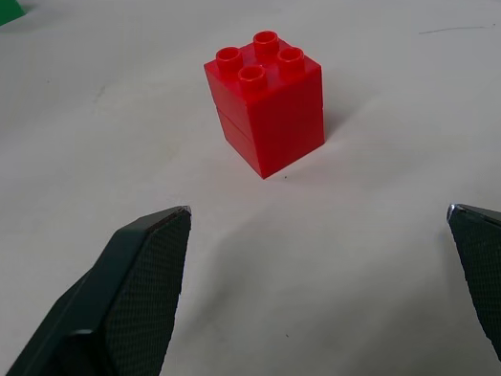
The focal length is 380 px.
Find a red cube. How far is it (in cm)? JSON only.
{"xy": [266, 86], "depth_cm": 12.2}
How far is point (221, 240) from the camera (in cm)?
12.4
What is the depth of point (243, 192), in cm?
13.8
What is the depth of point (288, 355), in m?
0.10
